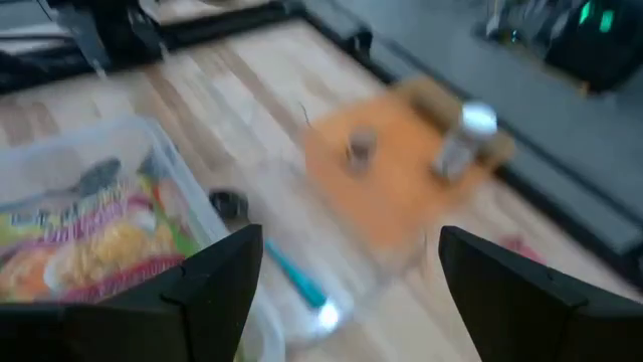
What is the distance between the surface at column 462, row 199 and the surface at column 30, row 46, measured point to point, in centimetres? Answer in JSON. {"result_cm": 75.1}
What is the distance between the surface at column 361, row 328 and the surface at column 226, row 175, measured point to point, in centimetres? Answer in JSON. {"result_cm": 26.2}
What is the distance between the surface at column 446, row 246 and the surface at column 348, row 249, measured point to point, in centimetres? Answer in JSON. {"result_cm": 31.0}
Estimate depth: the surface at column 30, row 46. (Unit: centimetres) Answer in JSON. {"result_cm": 55.0}
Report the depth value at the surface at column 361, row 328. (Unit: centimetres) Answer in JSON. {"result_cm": 35.1}
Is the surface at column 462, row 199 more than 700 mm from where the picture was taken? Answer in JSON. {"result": false}
